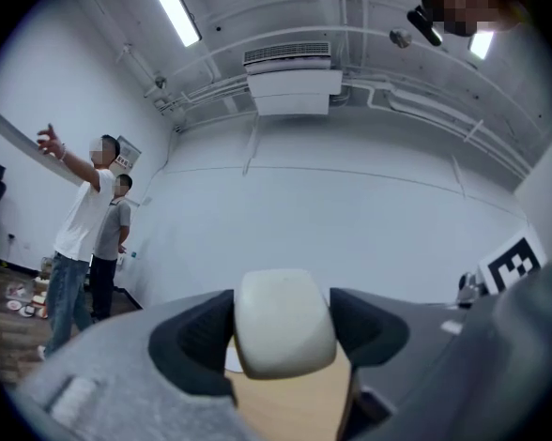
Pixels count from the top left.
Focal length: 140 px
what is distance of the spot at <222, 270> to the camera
112.8 cm.
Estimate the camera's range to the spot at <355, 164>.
121.3 cm.
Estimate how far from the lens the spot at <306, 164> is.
130.6 cm.
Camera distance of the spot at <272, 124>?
160.1 cm.
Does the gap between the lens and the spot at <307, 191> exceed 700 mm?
Yes.
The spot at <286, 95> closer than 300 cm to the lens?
Yes.
